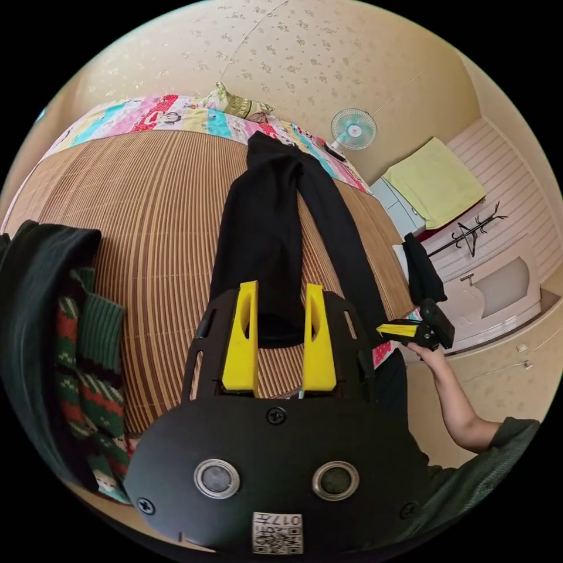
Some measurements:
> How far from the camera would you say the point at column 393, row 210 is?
Around 175.4 cm
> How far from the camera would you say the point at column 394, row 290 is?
Around 71.5 cm
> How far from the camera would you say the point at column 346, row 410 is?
Around 4.7 cm
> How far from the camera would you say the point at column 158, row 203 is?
Around 29.9 cm
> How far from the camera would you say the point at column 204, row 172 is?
Around 40.5 cm
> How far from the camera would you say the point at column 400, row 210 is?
Around 168.0 cm
